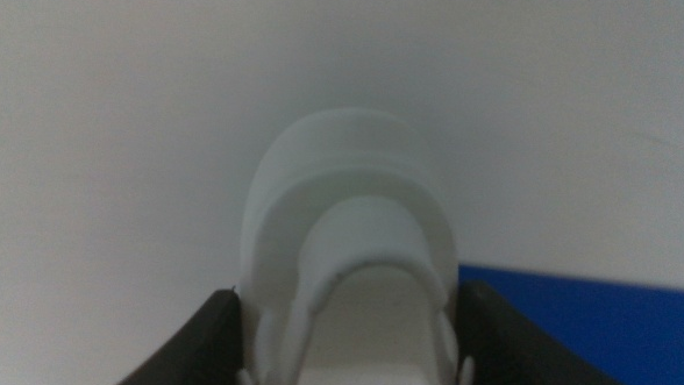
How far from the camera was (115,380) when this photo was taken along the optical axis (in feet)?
0.537

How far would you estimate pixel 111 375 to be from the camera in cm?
16.3

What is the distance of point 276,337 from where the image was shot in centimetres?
12.3

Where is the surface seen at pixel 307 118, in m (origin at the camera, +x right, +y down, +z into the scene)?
(-0.010, -0.021, 0.147)

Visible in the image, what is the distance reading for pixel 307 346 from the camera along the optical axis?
0.369 ft

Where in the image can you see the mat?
(591, 325)

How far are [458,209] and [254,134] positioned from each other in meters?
0.064

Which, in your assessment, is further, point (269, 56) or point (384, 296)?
point (269, 56)

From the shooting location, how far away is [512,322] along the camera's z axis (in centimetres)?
9.5

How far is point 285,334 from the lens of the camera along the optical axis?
4.79 inches

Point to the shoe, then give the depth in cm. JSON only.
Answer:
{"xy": [346, 250], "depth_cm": 11.9}

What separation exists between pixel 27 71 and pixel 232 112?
54mm

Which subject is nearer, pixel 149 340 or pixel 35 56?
pixel 35 56

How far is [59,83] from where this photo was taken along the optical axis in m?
0.141

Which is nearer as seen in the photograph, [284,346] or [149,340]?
[284,346]

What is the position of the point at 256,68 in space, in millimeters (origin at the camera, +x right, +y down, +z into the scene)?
(-23, -34, 143)

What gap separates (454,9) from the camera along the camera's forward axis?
0.142 meters

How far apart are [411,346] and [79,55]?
0.112 metres
